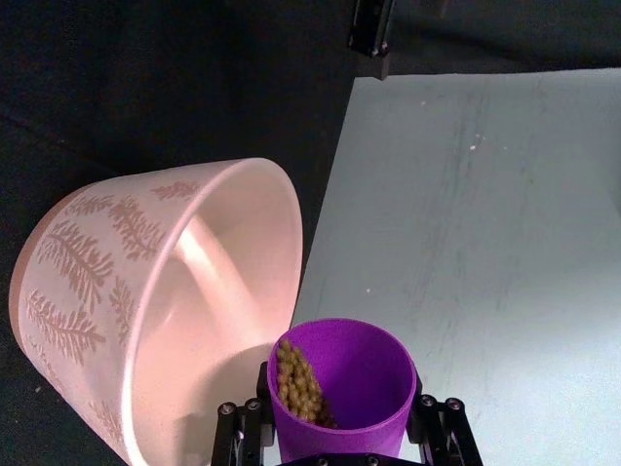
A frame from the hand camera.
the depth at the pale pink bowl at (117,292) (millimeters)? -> 113 millimeters.
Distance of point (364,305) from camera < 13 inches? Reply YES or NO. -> NO.
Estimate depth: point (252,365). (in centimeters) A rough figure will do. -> 21 centimeters.
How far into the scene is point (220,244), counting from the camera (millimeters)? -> 224 millimeters.
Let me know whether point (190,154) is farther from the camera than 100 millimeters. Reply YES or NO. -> YES.
